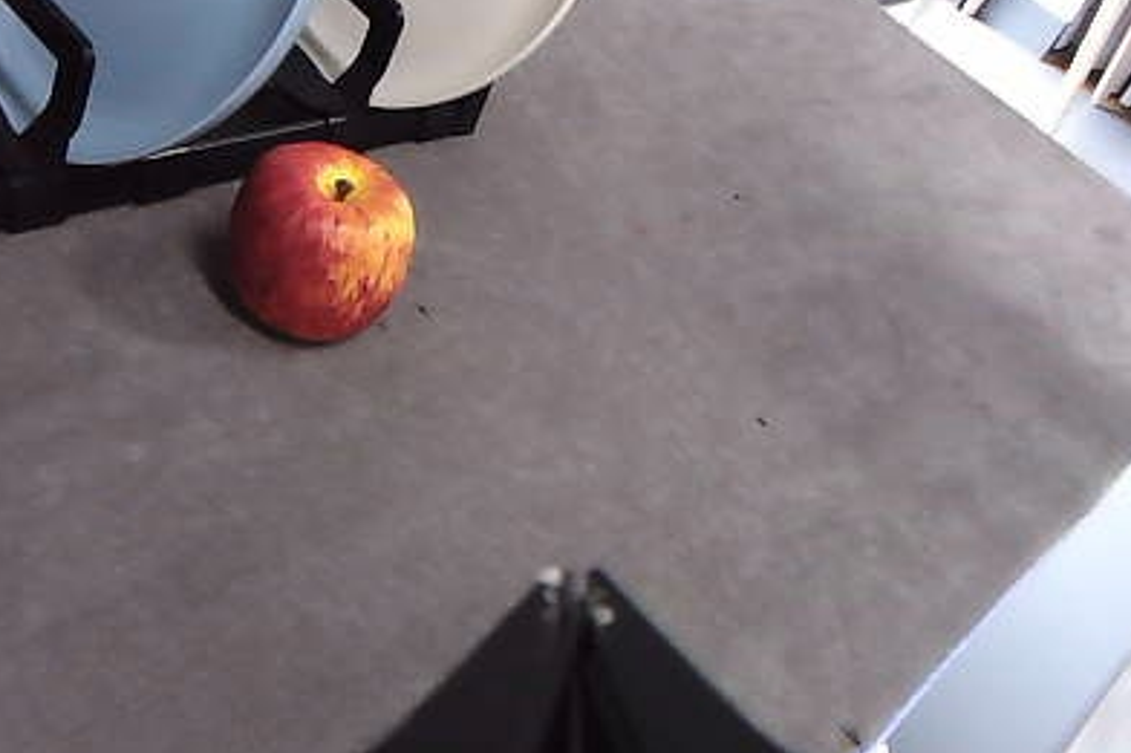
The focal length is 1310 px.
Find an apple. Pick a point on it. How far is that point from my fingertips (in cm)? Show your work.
Where the fingertips would meet: at (574, 615), depth ≈ 13.3 cm
Apple: at (318, 212), depth ≈ 48.5 cm
Forward = object depth − fingertip depth = 48.5 − 13.3 = 35.2 cm
Right of the fingertips ≈ -9.5 cm
Down from the fingertips ≈ -7.9 cm
Total distance = √(forward² + right² + down²) = √(35.2² + (-9.5)² + (-7.9)²) = 37.3 cm
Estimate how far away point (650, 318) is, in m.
0.627
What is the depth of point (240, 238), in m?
0.496
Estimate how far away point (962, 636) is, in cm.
55.6
